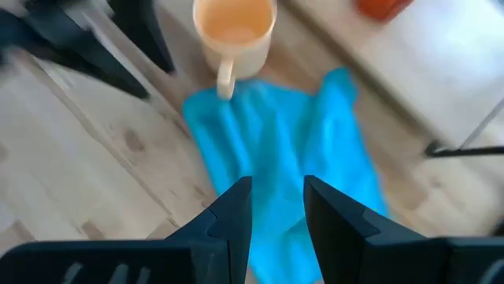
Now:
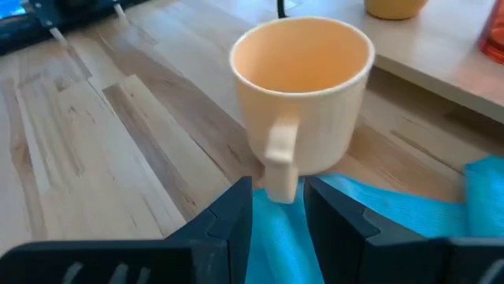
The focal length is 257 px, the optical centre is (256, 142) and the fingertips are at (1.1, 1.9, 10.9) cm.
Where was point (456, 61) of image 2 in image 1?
[337, 7]
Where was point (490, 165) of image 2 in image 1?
[336, 78]
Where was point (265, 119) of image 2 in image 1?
[216, 56]
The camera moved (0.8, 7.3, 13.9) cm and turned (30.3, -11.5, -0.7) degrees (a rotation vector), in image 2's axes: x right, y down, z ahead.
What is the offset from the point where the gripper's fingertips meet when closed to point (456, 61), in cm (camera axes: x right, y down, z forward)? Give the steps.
Match in image 1: (337, 7)
Lens distortion: small
With the camera's turn undone = (337, 7) rotated by (-30.3, 11.5, 0.7) degrees = (386, 151)
Shift in y = 151 - 61 = 90 px
Pixels from centre = 151 - 142 = 9 px
Depth = (focal length * move down - pixels from centre * move ahead) / shift = (257 * 7.3 - 9 * 13.9) / 90 = (1876.1 - 125.1) / 90 = 1751 / 90 = 19.5 cm
Right of the camera = (x - centre x) * depth / focal length = (456 - 256) * 19.5 / 257 = 15.2 cm
Down from the camera = (y - centre y) * depth / focal length = (61 - 142) * 19.5 / 257 = -6.1 cm
Offset = (right, down, depth) - fingertips = (15.2, -6.1, 19.5) - (1.1, 1.9, 10.9) = (14.1, -8.0, 8.6) cm
Between the fingers? no
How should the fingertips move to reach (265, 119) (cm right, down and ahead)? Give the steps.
Match in image 1: (216, 56)
Lens distortion: small
With the camera's turn undone = (216, 56) rotated by (-30.3, 11.5, 0.7) degrees = (270, 196)
Shift in y = 196 - 119 = 77 px
Pixels from centre = 196 - 142 = 54 px
Depth = (focal length * move down - pixels from centre * move ahead) / shift = (257 * 7.3 - 54 * 13.9) / 77 = (1876.1 - 750.6) / 77 = 1125.5 / 77 = 14.6 cm
Right of the camera = (x - centre x) * depth / focal length = (265 - 256) * 14.6 / 257 = 0.5 cm
Down from the camera = (y - centre y) * depth / focal length = (119 - 142) * 14.6 / 257 = -1.3 cm
Offset = (right, down, depth) - fingertips = (0.5, -1.3, 14.6) - (1.1, 1.9, 10.9) = (-0.6, -3.2, 3.7) cm
Between the fingers? no
